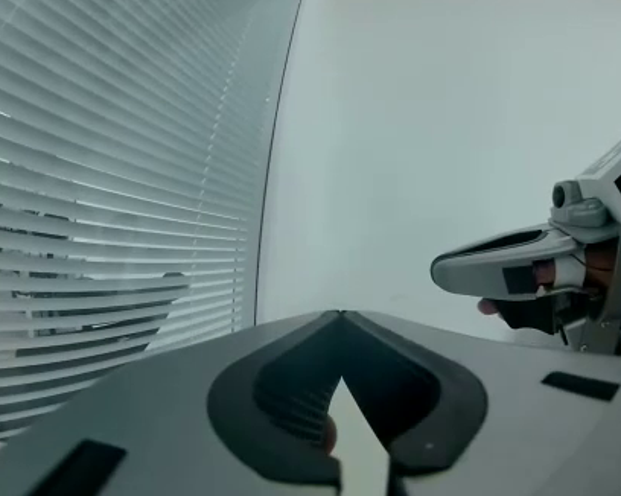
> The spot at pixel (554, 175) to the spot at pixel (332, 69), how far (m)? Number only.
0.786
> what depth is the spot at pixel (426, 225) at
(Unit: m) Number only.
0.561
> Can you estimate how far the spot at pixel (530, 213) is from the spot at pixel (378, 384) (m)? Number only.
0.707
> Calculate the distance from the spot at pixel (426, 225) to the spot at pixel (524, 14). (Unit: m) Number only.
0.931
